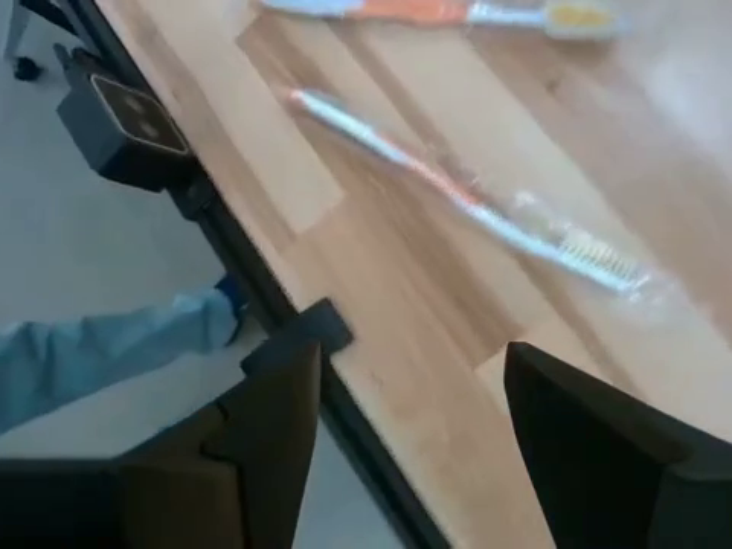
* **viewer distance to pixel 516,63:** 21.5 cm.
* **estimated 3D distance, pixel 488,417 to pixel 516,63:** 15.5 cm.
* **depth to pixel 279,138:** 25.2 cm.
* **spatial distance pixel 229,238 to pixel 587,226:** 17.3 cm.
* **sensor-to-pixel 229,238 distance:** 26.0 cm.
